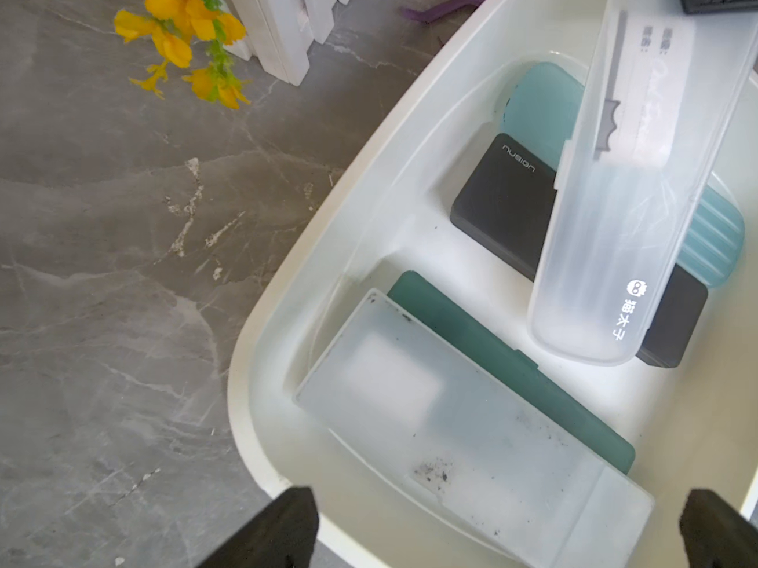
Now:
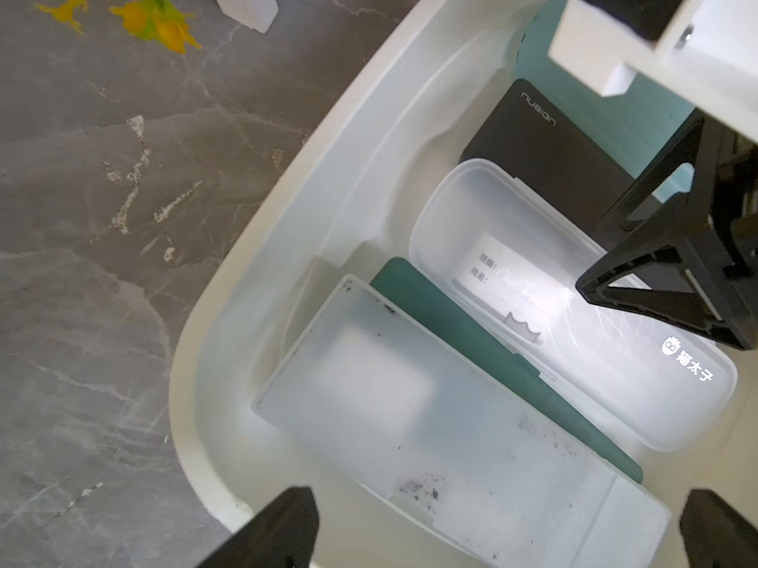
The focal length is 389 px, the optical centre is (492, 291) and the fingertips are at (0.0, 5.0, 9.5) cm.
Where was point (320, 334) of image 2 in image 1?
[349, 338]
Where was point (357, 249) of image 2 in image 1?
[376, 266]
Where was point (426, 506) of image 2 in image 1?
[437, 487]
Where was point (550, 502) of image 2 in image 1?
[545, 486]
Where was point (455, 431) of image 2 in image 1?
[462, 422]
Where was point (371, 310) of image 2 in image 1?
[391, 318]
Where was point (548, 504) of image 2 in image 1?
[543, 488]
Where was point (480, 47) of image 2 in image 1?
[475, 99]
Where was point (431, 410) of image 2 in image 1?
[442, 404]
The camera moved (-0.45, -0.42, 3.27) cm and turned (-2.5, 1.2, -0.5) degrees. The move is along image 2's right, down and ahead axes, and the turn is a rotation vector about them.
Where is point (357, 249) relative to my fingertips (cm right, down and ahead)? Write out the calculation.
Match in image 1: (376, 266)
Lens distortion: small
Corrected for the turn = (376, 266) rotated by (2.5, -1.2, 0.5) degrees = (367, 248)
Disparity in x = 367 - 357 = 10 px
Pixels from centre = 367 - 492 = -125 px
Depth = (focal length × move right - pixels from centre × move ahead) / disparity = (389 × (-0.45) - (-125) × 3.27) / 10 = (-175.05 - (-408.75)) / 10 = 233.7 / 10 = 23.4 cm
Right of the camera ≈ -8.1 cm
Down from the camera ≈ -2.3 cm
Offset = (right, down, depth) - fingertips = (-8.1, -2.3, 23.4) - (0.0, 5.0, 9.5) = (-8.1, -7.3, 13.9) cm
Between the fingers? no
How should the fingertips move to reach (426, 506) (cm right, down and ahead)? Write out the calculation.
Match in image 1: (437, 487)
Lens distortion: small
Corrected for the turn = (437, 487) rotated by (2.5, -1.2, 0.5) degrees = (428, 466)
Disparity in y = 466 - 506 = -40 px
Pixels from centre = 466 - 291 = 175 px
Depth = (focal length × move down - pixels from centre × move ahead) / disparity = (389 × (-0.42) - 175 × 3.27) / (-40) = (-163.38 - 572.25) / (-40) = -735.63 / (-40) = 18.4 cm
Right of the camera ≈ -3.1 cm
Down from the camera ≈ 9.6 cm
Offset = (right, down, depth) - fingertips = (-3.1, 9.6, 18.4) - (0.0, 5.0, 9.5) = (-3.1, 4.6, 8.9) cm
Between the fingers? no
